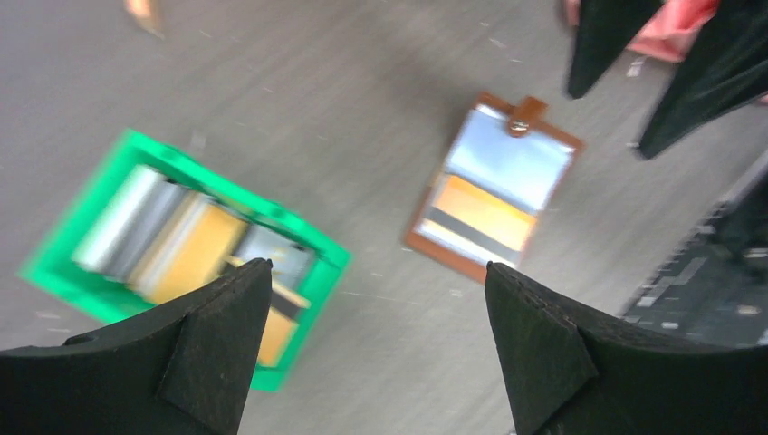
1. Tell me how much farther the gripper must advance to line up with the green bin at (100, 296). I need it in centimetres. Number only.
4
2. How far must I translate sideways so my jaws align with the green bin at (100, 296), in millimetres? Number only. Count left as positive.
+187
